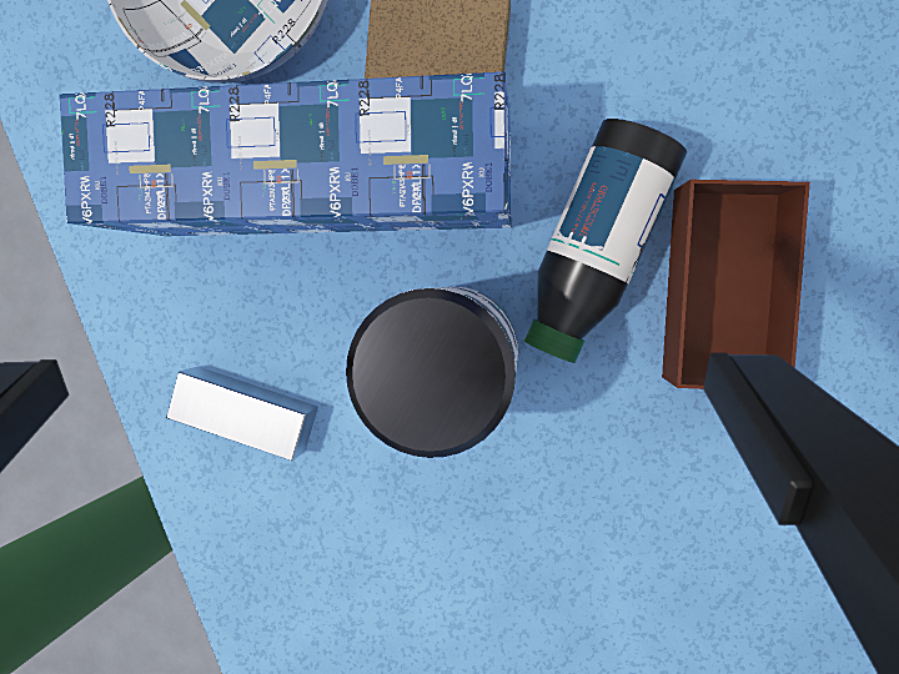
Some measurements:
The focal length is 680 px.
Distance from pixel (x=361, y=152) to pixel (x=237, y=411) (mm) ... 173 millimeters
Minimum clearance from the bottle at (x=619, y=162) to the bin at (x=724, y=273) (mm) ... 5 millimeters
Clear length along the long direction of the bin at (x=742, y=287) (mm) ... 102 millimeters
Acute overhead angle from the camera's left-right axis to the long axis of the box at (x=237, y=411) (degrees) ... 17 deg
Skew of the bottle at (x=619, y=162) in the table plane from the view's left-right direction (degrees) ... 67 deg
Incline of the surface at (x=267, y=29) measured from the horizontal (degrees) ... 0 deg
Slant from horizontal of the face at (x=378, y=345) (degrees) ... 0 deg
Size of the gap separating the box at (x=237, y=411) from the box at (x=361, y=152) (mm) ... 80 millimeters
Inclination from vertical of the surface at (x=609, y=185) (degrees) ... 71 deg
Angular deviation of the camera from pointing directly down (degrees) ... 8 deg
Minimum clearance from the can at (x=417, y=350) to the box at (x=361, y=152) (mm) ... 33 millimeters
